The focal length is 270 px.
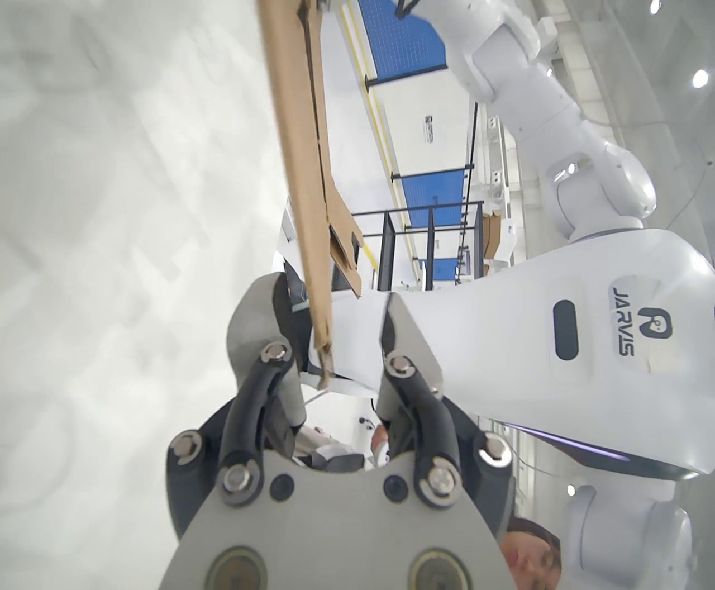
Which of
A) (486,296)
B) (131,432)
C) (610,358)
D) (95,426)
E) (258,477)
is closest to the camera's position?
(258,477)

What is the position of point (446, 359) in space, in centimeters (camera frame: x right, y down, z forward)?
(16.4, 9.3, 41.4)

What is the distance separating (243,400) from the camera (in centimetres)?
7.6

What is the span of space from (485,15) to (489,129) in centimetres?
459.7

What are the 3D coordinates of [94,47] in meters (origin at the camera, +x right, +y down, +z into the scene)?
(-0.199, -0.204, 0.186)

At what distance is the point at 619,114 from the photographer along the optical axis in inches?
122.92

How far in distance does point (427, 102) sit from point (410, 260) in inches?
90.21

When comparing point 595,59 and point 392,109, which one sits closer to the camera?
point 392,109

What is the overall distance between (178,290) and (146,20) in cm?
26.0

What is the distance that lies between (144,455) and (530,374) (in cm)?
42.7

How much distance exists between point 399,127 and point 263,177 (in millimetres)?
3497

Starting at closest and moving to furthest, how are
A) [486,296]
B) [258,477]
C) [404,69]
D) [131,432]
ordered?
1. [258,477]
2. [131,432]
3. [486,296]
4. [404,69]

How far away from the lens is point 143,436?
24.0 cm

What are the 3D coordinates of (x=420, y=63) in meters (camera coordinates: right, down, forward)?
(0.785, -2.333, 2.522)

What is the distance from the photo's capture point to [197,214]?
0.300 m

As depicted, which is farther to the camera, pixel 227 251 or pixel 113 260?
pixel 227 251

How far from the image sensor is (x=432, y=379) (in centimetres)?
8.9

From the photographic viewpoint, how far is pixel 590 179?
37.6 cm

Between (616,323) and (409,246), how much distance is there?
14.296 feet

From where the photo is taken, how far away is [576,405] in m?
0.275

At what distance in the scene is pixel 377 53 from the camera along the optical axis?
2511mm

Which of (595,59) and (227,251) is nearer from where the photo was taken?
(227,251)

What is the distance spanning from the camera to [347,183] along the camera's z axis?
7.732 ft
